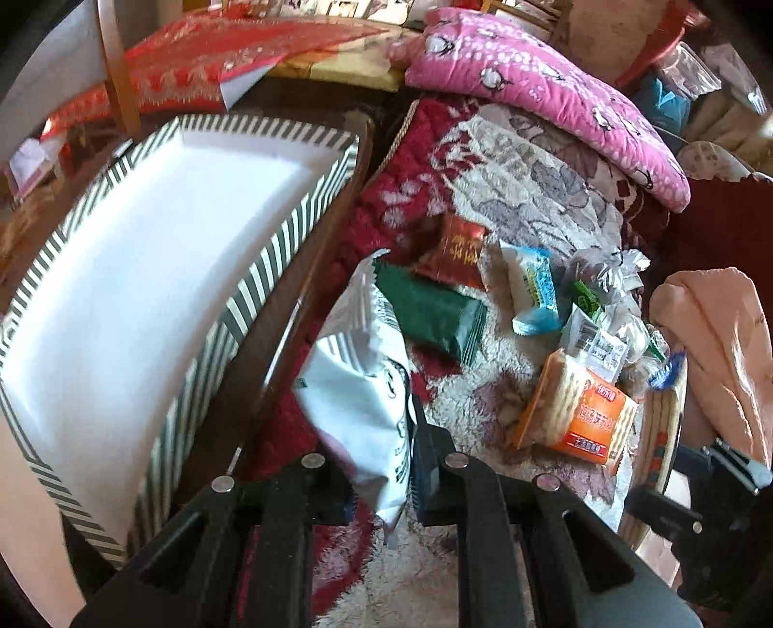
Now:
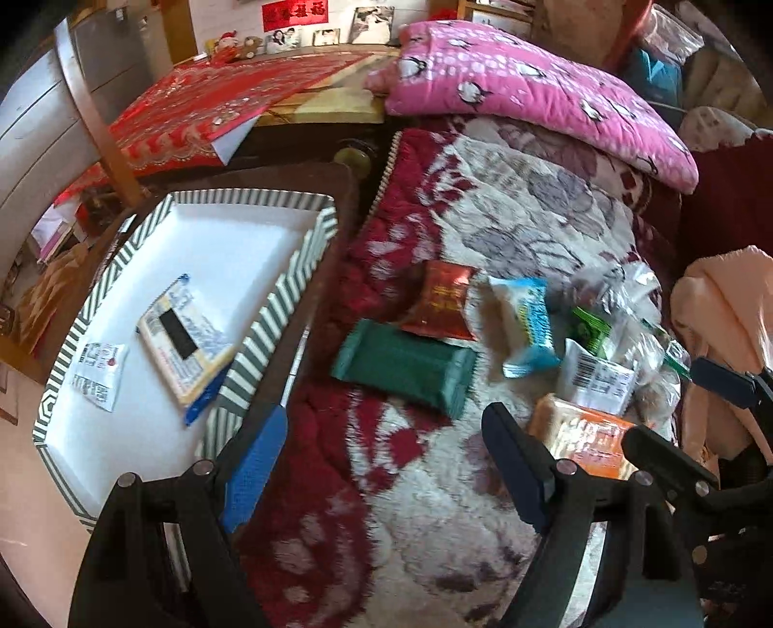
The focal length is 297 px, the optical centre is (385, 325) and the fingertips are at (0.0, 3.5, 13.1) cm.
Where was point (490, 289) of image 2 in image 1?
[499, 252]
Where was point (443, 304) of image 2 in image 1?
[461, 253]
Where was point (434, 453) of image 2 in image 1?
[442, 401]
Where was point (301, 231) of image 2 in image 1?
[318, 167]
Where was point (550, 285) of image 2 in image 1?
[552, 260]
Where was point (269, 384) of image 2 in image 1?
[271, 311]
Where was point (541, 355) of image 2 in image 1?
[547, 317]
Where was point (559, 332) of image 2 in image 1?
[559, 302]
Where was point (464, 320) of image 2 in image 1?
[479, 272]
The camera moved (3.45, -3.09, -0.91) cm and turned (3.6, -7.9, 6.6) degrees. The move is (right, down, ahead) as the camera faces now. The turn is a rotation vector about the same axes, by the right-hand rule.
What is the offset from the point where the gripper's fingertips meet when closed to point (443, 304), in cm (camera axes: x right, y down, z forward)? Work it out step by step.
Same point in image 1: (461, 253)
Lens distortion: small
Without the rotation = (461, 253) rotated by (-3.6, 7.9, -6.6) degrees = (497, 259)
Parallax in x = 497 - 443 = 54 px
Pixels from centre = 497 - 385 = 112 px
Depth = (focal length * move right - pixels from centre * move ahead) / parallax = (297 * 3.45 - 112 * (-0.91)) / 54 = (1024.65 - (-101.92)) / 54 = 1126.57 / 54 = 20.9 cm
Right of the camera = (x - centre x) * depth / focal length = (443 - 385) * 20.9 / 297 = 4.1 cm
Down from the camera = (y - centre y) * depth / focal length = (304 - 325) * 20.9 / 297 = -1.5 cm
From the fingertips = (right, down, depth) - fingertips = (4.1, -1.5, 20.9) - (0.0, 3.5, 13.1) = (4.1, -5.0, 7.8) cm
If I closed now, would that point be between the fingertips? no
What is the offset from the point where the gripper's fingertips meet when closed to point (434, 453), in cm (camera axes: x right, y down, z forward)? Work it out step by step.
Same point in image 1: (442, 401)
Lens distortion: small
Without the rotation = (442, 401) rotated by (-3.6, 7.9, -6.6) degrees = (497, 415)
Parallax in x = 497 - 434 = 63 px
Pixels from centre = 497 - 385 = 112 px
Depth = (focal length * move right - pixels from centre * move ahead) / parallax = (297 * 3.45 - 112 * (-0.91)) / 63 = (1024.65 - (-101.92)) / 63 = 1126.57 / 63 = 17.9 cm
Right of the camera ~ 3.2 cm
Down from the camera ~ 8.3 cm
From the fingertips = (right, down, depth) - fingertips = (3.2, 8.3, 17.9) - (0.0, 3.5, 13.1) = (3.2, 4.8, 4.8) cm
If I closed now, would that point be between the fingertips? no
